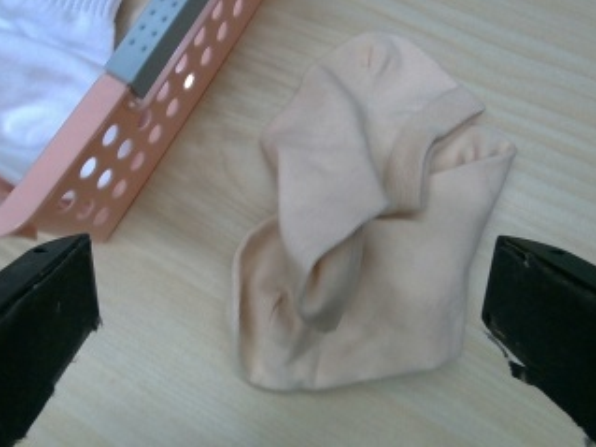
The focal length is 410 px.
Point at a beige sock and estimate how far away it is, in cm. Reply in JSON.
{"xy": [352, 264], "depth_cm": 15.1}
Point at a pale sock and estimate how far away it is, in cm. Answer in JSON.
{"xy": [38, 40], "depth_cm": 19.7}
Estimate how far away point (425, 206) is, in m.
0.190
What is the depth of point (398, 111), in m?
0.200
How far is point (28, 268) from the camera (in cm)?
7.3
